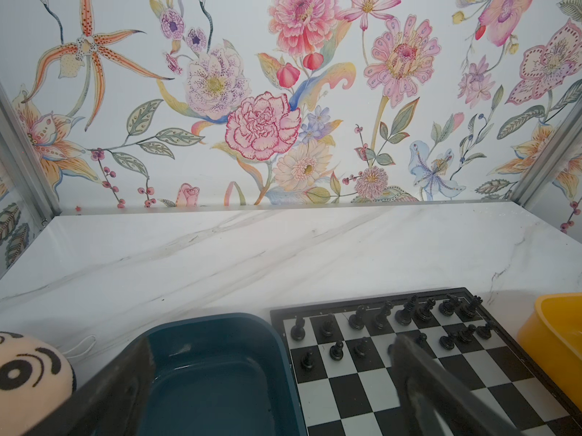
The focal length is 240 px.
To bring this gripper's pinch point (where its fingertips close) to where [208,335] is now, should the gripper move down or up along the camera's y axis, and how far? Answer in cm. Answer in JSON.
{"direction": "down", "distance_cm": 7.5}

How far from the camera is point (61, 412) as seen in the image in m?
0.057

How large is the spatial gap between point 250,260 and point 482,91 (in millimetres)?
620

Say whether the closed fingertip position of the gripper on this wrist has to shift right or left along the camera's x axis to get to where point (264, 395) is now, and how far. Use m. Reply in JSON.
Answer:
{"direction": "left", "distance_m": 0.021}

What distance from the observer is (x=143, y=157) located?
473 mm

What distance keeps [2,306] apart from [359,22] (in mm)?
691

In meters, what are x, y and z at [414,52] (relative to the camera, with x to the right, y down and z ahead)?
(0.241, -0.307, 0.499)

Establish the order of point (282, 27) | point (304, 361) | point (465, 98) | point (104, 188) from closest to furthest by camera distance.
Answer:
point (304, 361) < point (282, 27) < point (104, 188) < point (465, 98)

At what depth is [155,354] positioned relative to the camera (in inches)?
10.03

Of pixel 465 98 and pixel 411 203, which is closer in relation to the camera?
pixel 465 98

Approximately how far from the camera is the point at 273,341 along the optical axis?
0.259 meters

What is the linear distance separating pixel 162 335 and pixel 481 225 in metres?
0.686

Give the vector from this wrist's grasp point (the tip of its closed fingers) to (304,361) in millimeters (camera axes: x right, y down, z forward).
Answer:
(22, 105, 192)

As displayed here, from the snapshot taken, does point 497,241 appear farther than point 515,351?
Yes

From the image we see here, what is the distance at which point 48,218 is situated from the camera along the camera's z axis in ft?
1.512

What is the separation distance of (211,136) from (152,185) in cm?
16.7

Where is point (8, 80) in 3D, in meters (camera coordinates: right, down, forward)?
(-0.456, -0.208, 0.353)

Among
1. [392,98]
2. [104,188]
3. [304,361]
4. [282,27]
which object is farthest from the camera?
[392,98]

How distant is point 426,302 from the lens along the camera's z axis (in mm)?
378

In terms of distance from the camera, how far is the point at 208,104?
0.454m

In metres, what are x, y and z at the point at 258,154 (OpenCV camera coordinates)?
(-0.075, -0.130, 0.531)

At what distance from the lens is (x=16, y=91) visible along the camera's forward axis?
363 mm

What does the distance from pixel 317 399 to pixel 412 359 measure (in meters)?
0.221

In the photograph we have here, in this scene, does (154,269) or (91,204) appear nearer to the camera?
(154,269)

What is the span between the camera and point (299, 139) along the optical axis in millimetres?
538

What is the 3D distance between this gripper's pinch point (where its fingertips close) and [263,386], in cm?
22.2

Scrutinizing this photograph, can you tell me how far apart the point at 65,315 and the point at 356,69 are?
24.07 inches
